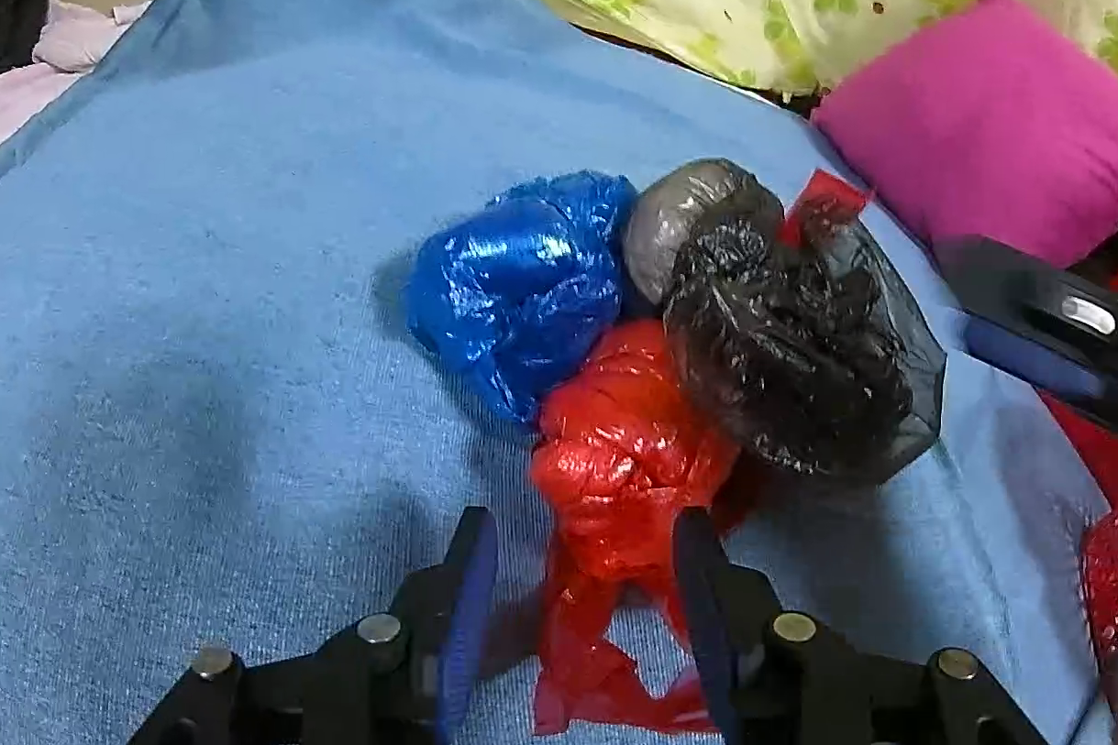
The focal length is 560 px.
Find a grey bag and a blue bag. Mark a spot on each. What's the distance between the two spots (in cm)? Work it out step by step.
Grey bag: pixel (692, 218), depth ≈ 15.9 cm
Blue bag: pixel (518, 291), depth ≈ 15.6 cm
Gap across the image ≈ 5.6 cm
Depth gap = 15.9 - 15.6 = 0.3 cm
Straight-line distance = sqrt(gap across the image^2 + depth gap^2) = sqrt(5.6^2 + 0.3^2) = 5.6 cm
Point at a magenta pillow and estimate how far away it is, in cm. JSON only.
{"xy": [1013, 136], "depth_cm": 35.3}
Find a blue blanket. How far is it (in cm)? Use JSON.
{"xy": [215, 392], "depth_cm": 14.0}
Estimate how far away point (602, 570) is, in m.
0.128
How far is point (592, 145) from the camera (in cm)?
31.2
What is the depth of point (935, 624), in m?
0.175
